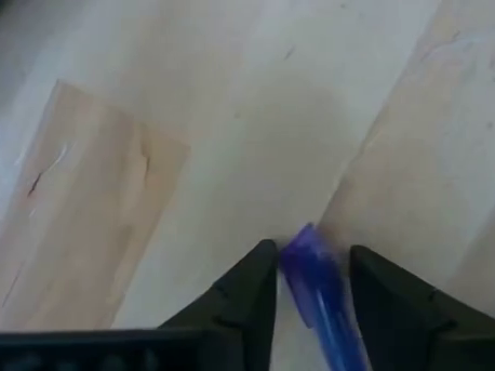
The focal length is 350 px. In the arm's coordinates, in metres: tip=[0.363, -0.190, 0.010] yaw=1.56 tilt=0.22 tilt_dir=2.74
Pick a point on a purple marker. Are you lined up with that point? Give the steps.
Purple marker: at (312, 287)
Where the gripper would land: (316, 258)
Gap right in the image ~ -0.003 m
Gap up in the image ~ -0.005 m
Image right, in the arm's axes = (cos(yaw), sin(yaw)) = (cos(1.56), sin(1.56)) = (0.011, 1.000)
Image up, in the arm's axes = (-sin(yaw), cos(yaw)) = (-1.000, 0.011)
Move = gap right * image right + gap up * image up = -0.003 * (0.011, 1.000) + (-0.005) * (-1.000, 0.011) = (0.005, -0.003) m
Target = tip + move = (0.363, -0.190) + (0.005, -0.003) = (0.368, -0.193) m
Distance to move = sqrt(0.005**2 + (-0.003)**2) = 0.006 m
Lined up (within 0.02 m)? 0.006 < 0.02, so yes
